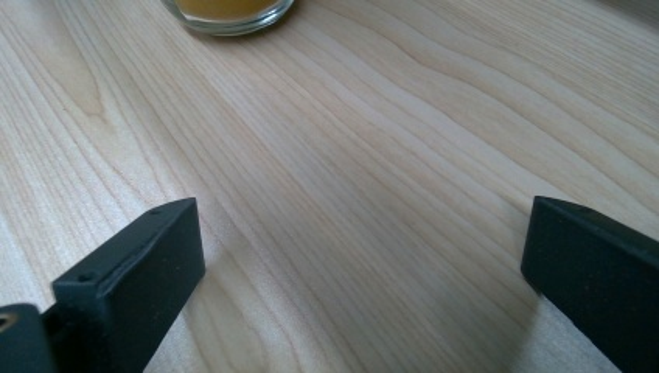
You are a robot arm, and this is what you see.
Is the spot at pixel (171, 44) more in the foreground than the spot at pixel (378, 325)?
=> No
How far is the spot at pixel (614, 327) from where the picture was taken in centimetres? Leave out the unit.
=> 6
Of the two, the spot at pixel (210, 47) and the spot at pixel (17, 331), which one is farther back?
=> spot at pixel (210, 47)
